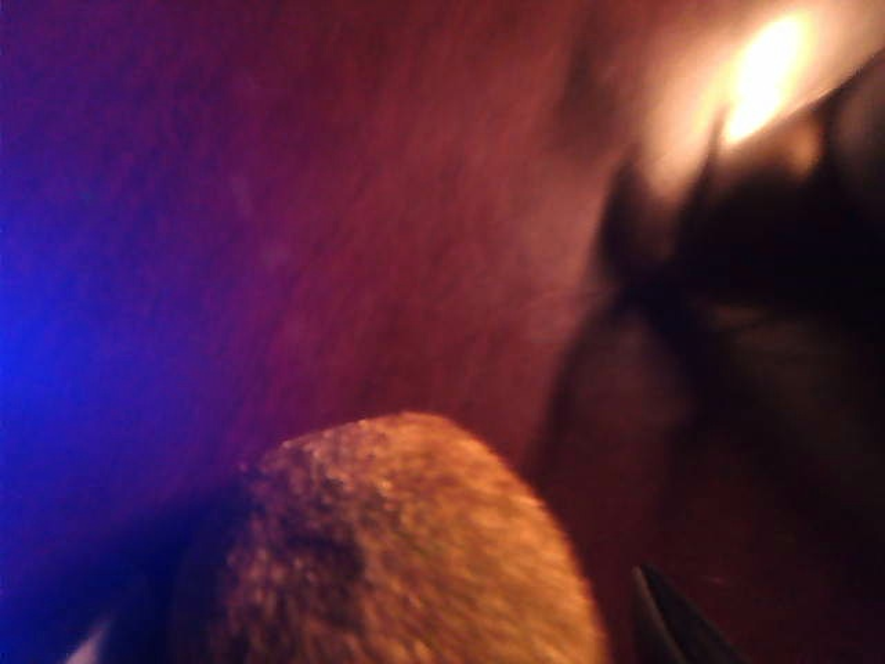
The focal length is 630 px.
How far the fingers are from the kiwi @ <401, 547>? About 0.5 cm
